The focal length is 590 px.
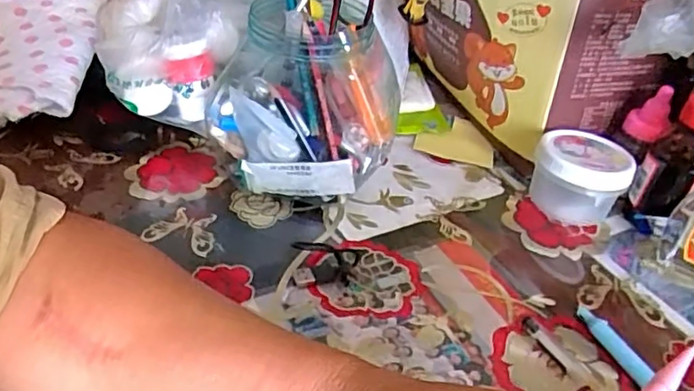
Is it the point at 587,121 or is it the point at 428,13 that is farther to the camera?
the point at 428,13

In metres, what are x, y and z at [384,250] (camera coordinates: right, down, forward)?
(0.025, 0.037, 0.428)

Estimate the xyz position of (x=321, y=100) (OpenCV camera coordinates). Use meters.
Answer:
(-0.019, -0.067, 0.412)

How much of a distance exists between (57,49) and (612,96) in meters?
0.47

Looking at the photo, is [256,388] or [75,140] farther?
[75,140]

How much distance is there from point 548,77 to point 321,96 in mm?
184

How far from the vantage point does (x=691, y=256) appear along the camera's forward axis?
430 mm

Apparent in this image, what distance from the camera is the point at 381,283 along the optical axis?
403 millimetres

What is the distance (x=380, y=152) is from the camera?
0.42 metres

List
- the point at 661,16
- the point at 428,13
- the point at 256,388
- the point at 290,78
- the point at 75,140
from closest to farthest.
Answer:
the point at 256,388, the point at 661,16, the point at 290,78, the point at 75,140, the point at 428,13

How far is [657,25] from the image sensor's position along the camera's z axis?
0.37 metres

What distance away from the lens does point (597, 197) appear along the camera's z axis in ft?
1.48

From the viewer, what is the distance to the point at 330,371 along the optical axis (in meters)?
0.27

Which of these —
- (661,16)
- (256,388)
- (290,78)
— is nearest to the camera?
(256,388)

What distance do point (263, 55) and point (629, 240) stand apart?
30.2cm

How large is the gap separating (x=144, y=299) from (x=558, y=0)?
0.35 m

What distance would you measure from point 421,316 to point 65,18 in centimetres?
42.4

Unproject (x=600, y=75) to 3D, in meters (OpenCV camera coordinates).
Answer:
(0.194, -0.094, 0.472)

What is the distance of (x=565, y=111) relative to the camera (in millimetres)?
485

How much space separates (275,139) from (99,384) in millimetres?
213

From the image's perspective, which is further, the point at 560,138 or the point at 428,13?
the point at 428,13

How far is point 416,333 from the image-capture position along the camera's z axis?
1.241 ft

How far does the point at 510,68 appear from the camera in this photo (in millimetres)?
490
